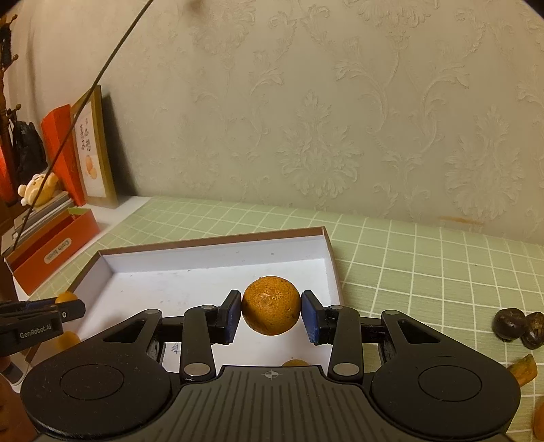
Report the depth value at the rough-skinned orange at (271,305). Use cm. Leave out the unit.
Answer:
12.6
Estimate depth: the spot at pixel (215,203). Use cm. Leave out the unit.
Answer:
47.2
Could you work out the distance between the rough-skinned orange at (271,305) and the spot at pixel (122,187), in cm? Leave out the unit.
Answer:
74.2
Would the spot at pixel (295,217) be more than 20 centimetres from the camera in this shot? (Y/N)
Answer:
Y
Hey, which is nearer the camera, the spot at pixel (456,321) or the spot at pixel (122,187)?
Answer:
spot at pixel (456,321)
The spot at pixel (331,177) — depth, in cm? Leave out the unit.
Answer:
38.3
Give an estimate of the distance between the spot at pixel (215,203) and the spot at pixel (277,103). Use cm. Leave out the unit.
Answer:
21.8
